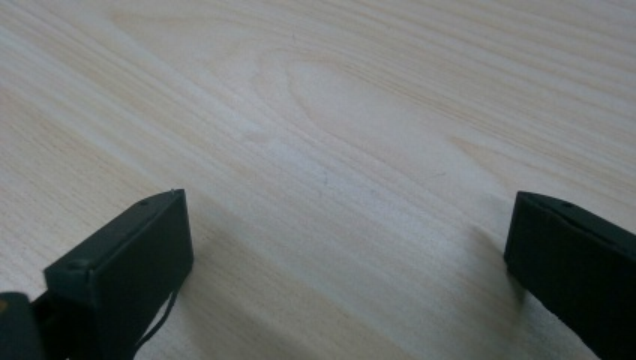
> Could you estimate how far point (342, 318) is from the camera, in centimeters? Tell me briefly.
The z-distance from the camera to point (342, 318) is 9.8 cm.
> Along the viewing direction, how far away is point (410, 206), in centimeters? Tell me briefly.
The depth of point (410, 206) is 11.3 cm.
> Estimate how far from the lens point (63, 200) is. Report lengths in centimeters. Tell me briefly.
Point (63, 200) is at a depth of 11.6 cm.
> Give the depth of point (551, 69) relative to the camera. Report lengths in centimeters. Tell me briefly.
Point (551, 69) lies at roughly 14.1 cm from the camera.
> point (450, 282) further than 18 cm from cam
no
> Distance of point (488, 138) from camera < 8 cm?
no
